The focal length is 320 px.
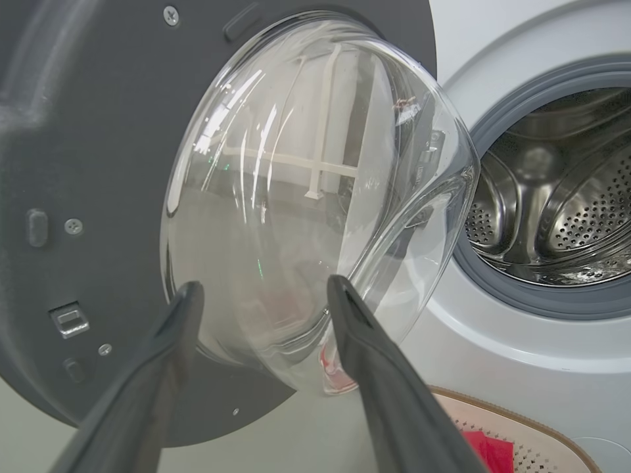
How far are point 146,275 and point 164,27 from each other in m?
0.116

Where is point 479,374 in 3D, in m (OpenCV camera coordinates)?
(0.253, 0.215, 0.533)

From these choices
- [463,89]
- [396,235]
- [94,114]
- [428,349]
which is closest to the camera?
[94,114]

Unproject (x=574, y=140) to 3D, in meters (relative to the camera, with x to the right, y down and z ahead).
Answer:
(0.474, -0.177, 0.631)

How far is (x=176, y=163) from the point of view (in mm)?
146

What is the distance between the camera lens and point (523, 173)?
2.278 ft

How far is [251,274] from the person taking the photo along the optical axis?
0.177m

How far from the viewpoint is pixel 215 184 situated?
16.0cm

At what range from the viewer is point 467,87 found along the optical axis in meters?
0.404

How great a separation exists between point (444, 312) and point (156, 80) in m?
0.517

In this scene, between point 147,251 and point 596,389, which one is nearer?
point 147,251

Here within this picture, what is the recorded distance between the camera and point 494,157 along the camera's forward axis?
2.280 feet

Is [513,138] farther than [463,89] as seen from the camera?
Yes

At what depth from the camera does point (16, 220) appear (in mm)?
104

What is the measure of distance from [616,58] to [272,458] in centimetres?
66.8

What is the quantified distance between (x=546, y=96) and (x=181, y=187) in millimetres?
418

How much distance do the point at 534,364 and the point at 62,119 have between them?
23.88 inches

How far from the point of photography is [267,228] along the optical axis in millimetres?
172

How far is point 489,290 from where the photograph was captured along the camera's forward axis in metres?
0.493

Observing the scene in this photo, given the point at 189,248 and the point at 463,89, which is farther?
the point at 463,89

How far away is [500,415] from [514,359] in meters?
0.089

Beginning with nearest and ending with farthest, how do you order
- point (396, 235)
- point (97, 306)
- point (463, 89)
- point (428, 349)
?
point (97, 306) → point (396, 235) → point (463, 89) → point (428, 349)

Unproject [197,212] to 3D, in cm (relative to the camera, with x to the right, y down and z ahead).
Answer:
(-6.1, -1.2, 16.1)
